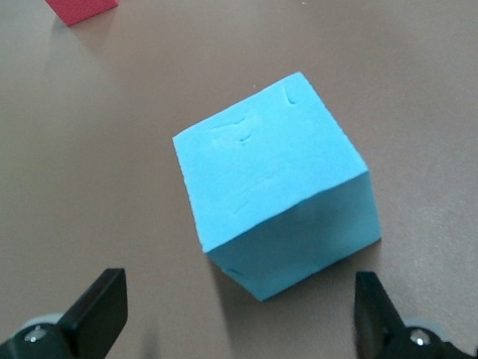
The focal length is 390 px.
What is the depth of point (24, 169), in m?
0.281
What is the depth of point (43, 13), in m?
0.434
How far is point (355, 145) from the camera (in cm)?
21.0
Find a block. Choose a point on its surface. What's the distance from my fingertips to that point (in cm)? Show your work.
Where the fingertips would meet: at (244, 279), depth ≈ 16.4 cm
Block: at (278, 181), depth ≈ 13.9 cm
Forward = object depth - fingertip depth = 13.9 - 16.4 = -2.5 cm
Right of the fingertips ≈ 1.4 cm
Down from the fingertips ≈ -4.4 cm
Distance = sqrt(forward^2 + right^2 + down^2) = sqrt((-2.5)^2 + 1.4^2 + (-4.4)^2) = 5.3 cm
